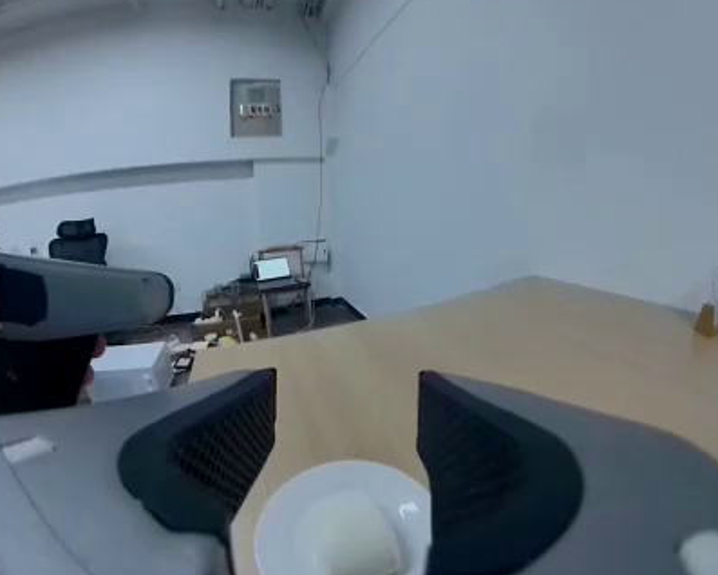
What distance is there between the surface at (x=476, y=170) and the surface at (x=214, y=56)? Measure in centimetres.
approximately 224.8 centimetres
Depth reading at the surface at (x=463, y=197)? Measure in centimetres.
approximately 103.4 centimetres
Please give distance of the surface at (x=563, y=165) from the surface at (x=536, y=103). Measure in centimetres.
approximately 21.3 centimetres
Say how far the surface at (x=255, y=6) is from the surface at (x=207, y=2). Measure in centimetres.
approximately 43.3 centimetres
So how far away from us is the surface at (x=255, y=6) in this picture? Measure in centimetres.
approximately 151.4 centimetres
